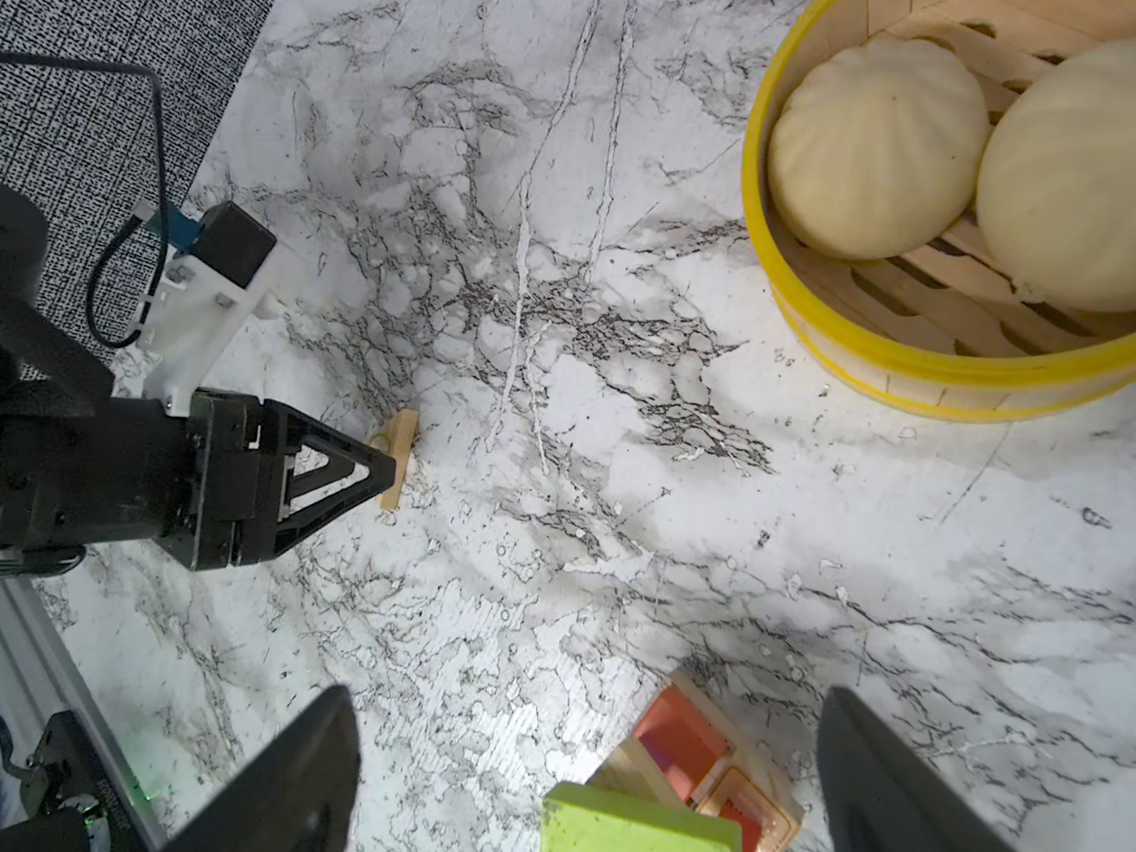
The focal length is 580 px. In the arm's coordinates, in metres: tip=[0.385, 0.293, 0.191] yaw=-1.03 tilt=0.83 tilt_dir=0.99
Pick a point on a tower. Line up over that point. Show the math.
Tower: at (690, 755)
Spot straight below the gripper: (759, 618)
Offset right in the picture: about -0.025 m
Offset up in the picture: about -0.045 m
Picture right, in the arm's axes = (cos(yaw), sin(yaw)) = (cos(-1.03), sin(-1.03)) = (0.515, -0.857)
Picture up, in the arm's axes = (-sin(yaw), cos(yaw)) = (0.857, 0.515)
Move = offset right * picture right + offset up * picture up = -0.025 * (0.515, -0.857) + (-0.045) * (0.857, 0.515) = (-0.051, -0.002) m
Goal = tip + move = (0.385, 0.293) + (-0.051, -0.002) = (0.334, 0.291) m
Distance to move = sqrt((-0.051)^2 + (-0.002)^2) = 0.051 m
Already lined up (within 0.02 m)? 0.051 >= 0.02, so no
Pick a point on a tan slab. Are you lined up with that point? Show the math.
Tan slab: at (399, 453)
Spot straight below the gripper: (759, 618)
Offset right in the picture: about -0.202 m
Offset up in the picture: about 0.081 m
Picture right, in the arm's axes = (cos(yaw), sin(yaw)) = (cos(-1.03), sin(-1.03)) = (0.515, -0.857)
Picture up, in the arm's axes = (-sin(yaw), cos(yaw)) = (0.857, 0.515)
Move = offset right * picture right + offset up * picture up = -0.202 * (0.515, -0.857) + 0.081 * (0.857, 0.515) = (-0.035, 0.215) m
Goal = tip + move = (0.385, 0.293) + (-0.035, 0.215) = (0.350, 0.508) m
Distance to move = sqrt((-0.035)^2 + 0.215^2) = 0.218 m
Lined up (within 0.02 m)? 0.218 >= 0.02, so no
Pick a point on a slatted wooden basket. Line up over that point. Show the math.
Slatted wooden basket: at (1042, 378)
Spot straight below the gripper: (759, 618)
Offset right in the picture: about 0.098 m
Offset up in the picture: about 0.072 m
Picture right, in the arm's axes = (cos(yaw), sin(yaw)) = (cos(-1.03), sin(-1.03)) = (0.515, -0.857)
Picture up, in the arm's axes = (-sin(yaw), cos(yaw)) = (0.857, 0.515)
Move = offset right * picture right + offset up * picture up = 0.098 * (0.515, -0.857) + 0.072 * (0.857, 0.515) = (0.112, -0.047) m
Goal = tip + move = (0.385, 0.293) + (0.112, -0.047) = (0.497, 0.246) m
Distance to move = sqrt(0.112^2 + (-0.047)^2) = 0.121 m
Already lined up (within 0.02 m)? 0.121 >= 0.02, so no
